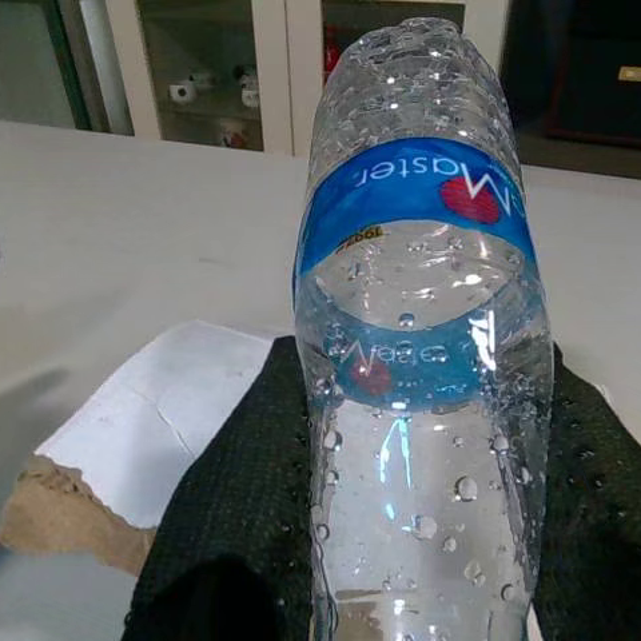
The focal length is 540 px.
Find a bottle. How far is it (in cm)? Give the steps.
Location: (419, 322)
Endpoints: (296, 338), (549, 325)
Size in pixels = √((549 - 296)² + (338 - 325)²) = 253 px
Real size ≈ 3.7 cm
Distance = focal length × real size / size in pixels = 540 × 3.7 / 253 = 7.9 cm
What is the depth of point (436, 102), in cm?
10.6
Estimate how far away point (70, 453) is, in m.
0.150
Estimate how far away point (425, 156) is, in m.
0.090
